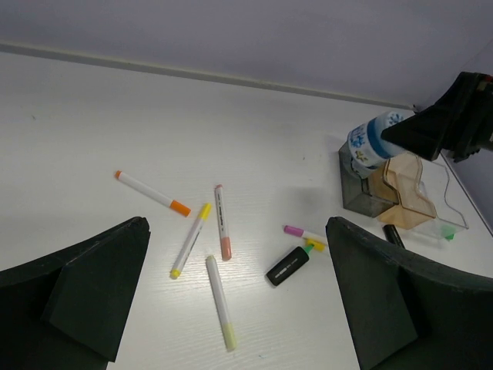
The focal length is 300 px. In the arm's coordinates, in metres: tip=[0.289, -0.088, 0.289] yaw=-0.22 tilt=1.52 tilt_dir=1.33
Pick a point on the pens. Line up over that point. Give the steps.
Pens: pixel (191, 239)
Going straight down, the gripper lands at: (166, 329)
Error right in the picture ≈ 0.017 m
Error up in the picture ≈ 0.118 m
Picture right, in the arm's axes = (cos(yaw), sin(yaw)) = (cos(-0.22), sin(-0.22)) = (0.976, -0.218)
Picture up, in the arm's axes = (-sin(yaw), cos(yaw)) = (0.218, 0.976)
Move = error right · picture right + error up · picture up = 0.017 · (0.976, -0.218) + 0.118 · (0.218, 0.976) = (0.042, 0.111) m
Goal = tip + move = (0.289, -0.088) + (0.042, 0.111) = (0.331, 0.023) m
Length of the move = √(0.042² + 0.111²) = 0.119 m
Lined up already (within 0.02 m)? 0.119 ≥ 0.02, so no
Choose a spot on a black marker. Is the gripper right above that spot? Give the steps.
Black marker: pixel (287, 267)
Going straight down, the gripper lands at: (166, 329)
Error right in the picture ≈ 0.162 m
Error up in the picture ≈ 0.095 m
Picture right, in the arm's axes = (cos(yaw), sin(yaw)) = (cos(-0.22), sin(-0.22)) = (0.976, -0.218)
Picture up, in the arm's axes = (-sin(yaw), cos(yaw)) = (0.218, 0.976)
Move = error right · picture right + error up · picture up = 0.162 · (0.976, -0.218) + 0.095 · (0.218, 0.976) = (0.179, 0.057) m
Goal = tip + move = (0.289, -0.088) + (0.179, 0.057) = (0.468, -0.031) m
Length of the move = √(0.179² + 0.057²) = 0.188 m
Lined up (within 0.02 m)? 0.188 ≥ 0.02, so no
